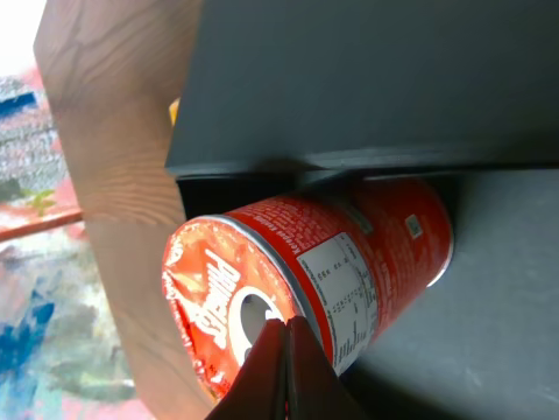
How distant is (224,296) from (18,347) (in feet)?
3.604

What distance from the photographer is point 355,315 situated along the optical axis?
11.6 centimetres

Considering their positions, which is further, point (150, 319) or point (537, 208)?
point (150, 319)

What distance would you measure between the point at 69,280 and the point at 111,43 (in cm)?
80.5

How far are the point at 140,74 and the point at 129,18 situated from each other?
51 millimetres

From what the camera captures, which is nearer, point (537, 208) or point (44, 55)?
point (537, 208)

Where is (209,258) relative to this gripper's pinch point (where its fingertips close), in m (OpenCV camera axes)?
(-0.024, -0.018, 0.031)

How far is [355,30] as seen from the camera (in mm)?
112

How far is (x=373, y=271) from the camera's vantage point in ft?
0.409

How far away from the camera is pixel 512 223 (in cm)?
14.3

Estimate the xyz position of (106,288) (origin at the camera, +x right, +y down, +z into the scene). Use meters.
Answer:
(-0.371, 0.169, 0.810)

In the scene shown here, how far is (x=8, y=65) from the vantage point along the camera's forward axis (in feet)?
2.949

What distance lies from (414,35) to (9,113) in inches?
42.58

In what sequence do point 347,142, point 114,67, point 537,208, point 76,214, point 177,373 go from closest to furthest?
point 347,142, point 537,208, point 114,67, point 177,373, point 76,214

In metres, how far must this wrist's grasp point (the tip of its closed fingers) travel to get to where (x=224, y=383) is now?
0.054

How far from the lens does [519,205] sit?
0.139 meters

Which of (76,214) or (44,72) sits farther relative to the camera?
(76,214)

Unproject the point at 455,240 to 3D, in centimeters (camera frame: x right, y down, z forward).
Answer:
(7.7, 1.3, 16.3)

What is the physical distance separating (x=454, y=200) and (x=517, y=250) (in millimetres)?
30

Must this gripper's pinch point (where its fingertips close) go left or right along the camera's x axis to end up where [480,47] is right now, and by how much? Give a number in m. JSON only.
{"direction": "right", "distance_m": 0.045}

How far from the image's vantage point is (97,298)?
3.479ft

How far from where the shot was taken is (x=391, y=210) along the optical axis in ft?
0.469

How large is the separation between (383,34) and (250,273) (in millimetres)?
78

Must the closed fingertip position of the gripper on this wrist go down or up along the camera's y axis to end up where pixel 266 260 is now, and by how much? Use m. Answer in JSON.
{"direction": "up", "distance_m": 0.020}

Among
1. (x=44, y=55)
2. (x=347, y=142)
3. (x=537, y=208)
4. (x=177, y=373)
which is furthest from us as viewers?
(x=44, y=55)

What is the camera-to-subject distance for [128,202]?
0.517m

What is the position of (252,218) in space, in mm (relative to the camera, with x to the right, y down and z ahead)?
(-9, 3, 120)
